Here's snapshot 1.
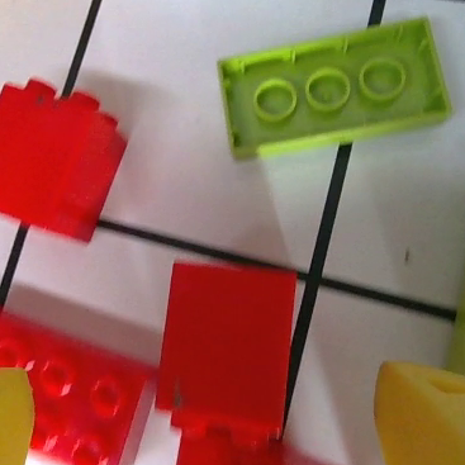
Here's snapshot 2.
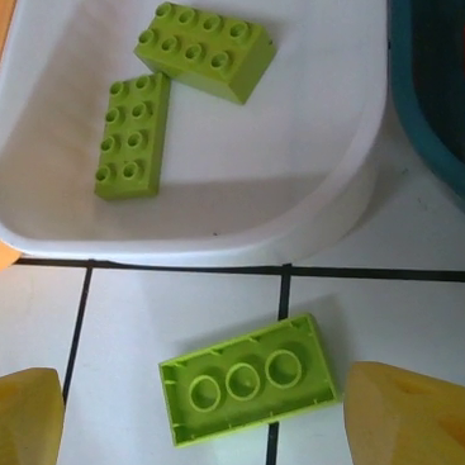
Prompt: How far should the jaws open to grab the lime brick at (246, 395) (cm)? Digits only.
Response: 3.1

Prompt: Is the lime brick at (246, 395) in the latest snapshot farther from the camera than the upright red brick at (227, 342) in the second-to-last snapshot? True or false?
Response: true

